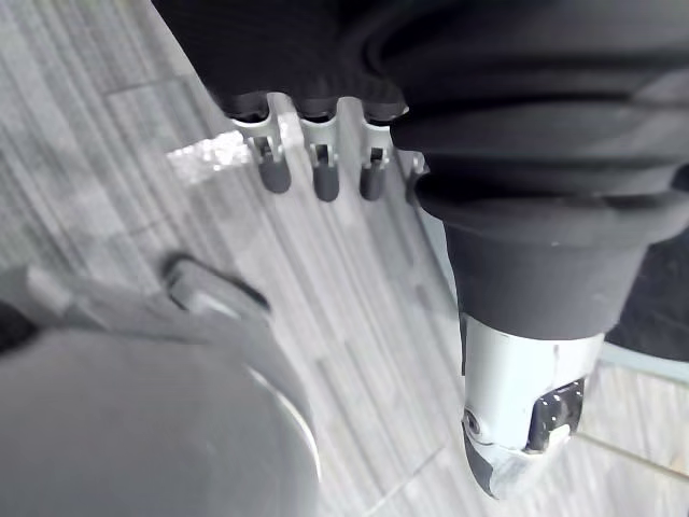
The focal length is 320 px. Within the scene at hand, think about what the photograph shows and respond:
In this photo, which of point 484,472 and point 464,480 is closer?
point 484,472

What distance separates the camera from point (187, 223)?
0.533 metres

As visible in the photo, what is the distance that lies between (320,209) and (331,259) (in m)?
0.099

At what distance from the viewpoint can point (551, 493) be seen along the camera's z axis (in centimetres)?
105.9

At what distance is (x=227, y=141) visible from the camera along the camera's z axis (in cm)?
54.7

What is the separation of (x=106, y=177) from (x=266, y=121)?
1.650 ft

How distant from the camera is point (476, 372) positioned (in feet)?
0.292

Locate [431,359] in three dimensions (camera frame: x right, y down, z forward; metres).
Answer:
(0.186, 0.216, 0.787)

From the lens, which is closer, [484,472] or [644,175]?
[644,175]

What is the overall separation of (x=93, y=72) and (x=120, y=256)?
26.7 centimetres

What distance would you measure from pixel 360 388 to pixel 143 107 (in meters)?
0.640

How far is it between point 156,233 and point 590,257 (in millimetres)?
580

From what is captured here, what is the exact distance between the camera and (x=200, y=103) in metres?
0.525

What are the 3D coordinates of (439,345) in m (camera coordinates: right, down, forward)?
(0.208, 0.184, 0.795)

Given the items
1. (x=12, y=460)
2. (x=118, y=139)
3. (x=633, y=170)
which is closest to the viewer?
(x=633, y=170)

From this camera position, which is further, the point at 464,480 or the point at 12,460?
the point at 464,480

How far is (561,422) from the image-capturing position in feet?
0.324

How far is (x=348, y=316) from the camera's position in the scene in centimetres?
67.9

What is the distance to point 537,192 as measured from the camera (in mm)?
59

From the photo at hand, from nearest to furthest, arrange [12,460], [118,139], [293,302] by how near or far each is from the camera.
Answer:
[12,460], [118,139], [293,302]

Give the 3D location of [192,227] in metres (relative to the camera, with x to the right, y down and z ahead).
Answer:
(-0.266, -0.068, 0.536)

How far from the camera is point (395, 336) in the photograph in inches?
28.97

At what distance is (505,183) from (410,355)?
73.9cm
